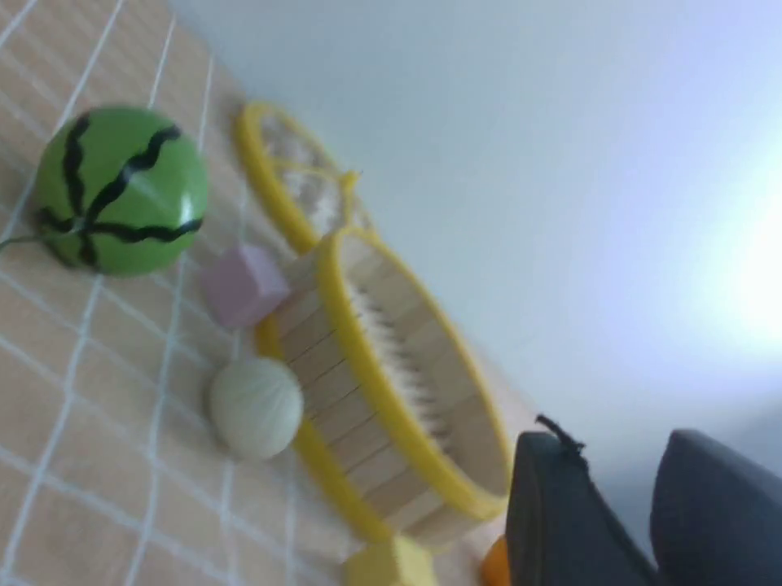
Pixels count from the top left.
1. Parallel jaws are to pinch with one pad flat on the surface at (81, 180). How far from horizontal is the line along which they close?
9 deg
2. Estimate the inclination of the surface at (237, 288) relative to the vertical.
1 deg
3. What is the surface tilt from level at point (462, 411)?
83 deg
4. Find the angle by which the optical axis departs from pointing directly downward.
75 deg
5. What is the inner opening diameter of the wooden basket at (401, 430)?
8.1 inches
